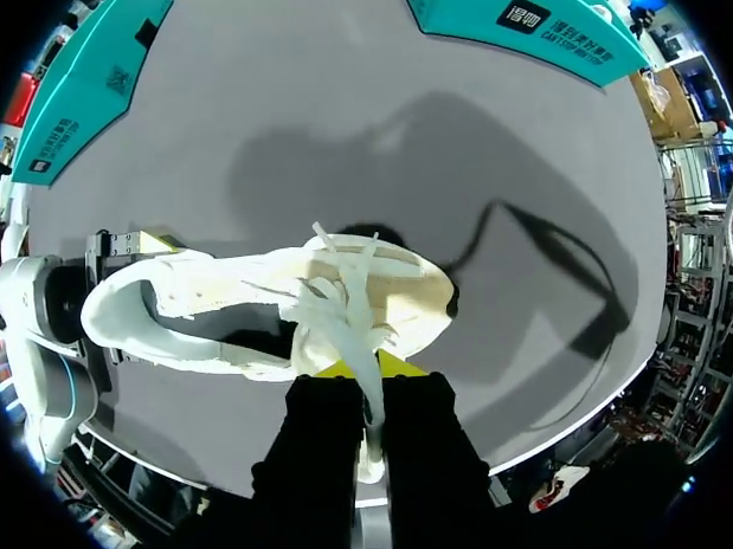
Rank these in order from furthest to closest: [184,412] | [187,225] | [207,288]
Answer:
[184,412] → [187,225] → [207,288]

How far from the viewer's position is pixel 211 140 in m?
0.188

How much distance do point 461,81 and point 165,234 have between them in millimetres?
351

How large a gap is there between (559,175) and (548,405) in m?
0.316

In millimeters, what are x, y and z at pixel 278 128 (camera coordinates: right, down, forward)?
(-81, -133, 192)

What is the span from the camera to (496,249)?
0.719ft

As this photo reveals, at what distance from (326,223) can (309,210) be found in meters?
0.018

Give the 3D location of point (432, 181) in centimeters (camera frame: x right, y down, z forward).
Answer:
(5.9, -8.2, 20.7)

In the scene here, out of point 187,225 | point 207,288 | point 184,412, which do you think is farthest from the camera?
point 184,412

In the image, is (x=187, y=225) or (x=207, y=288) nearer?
(x=207, y=288)

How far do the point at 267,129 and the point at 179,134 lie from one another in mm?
112

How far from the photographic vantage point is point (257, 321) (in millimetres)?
210

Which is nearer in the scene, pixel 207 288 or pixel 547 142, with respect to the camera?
pixel 207 288

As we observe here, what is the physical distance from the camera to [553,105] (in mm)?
198

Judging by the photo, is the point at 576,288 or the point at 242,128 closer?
the point at 242,128

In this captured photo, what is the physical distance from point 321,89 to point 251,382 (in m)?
0.300

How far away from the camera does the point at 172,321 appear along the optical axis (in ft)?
0.660

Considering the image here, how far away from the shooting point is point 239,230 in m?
0.203

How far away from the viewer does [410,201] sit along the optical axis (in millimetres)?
208

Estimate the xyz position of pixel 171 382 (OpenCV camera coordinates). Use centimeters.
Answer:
(-24.3, 14.0, 22.1)

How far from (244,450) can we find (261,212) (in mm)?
296

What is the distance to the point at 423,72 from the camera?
18.9 centimetres

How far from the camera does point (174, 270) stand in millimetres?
165
